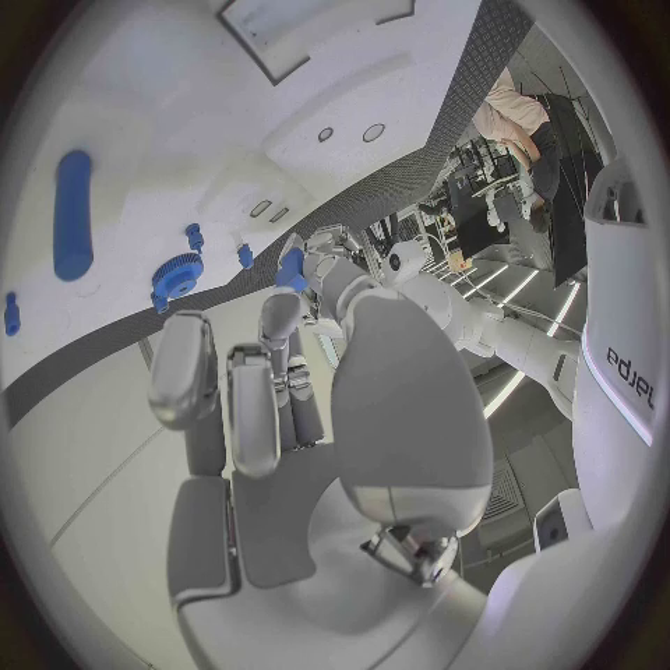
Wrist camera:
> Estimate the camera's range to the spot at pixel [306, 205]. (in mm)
223 mm
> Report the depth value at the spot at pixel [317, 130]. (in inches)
4.1 in
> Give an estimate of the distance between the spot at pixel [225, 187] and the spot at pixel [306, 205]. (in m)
0.126 m
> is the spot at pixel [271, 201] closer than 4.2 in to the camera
nope
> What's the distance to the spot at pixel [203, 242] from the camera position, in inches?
5.4 in
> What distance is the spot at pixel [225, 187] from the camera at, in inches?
4.6 in
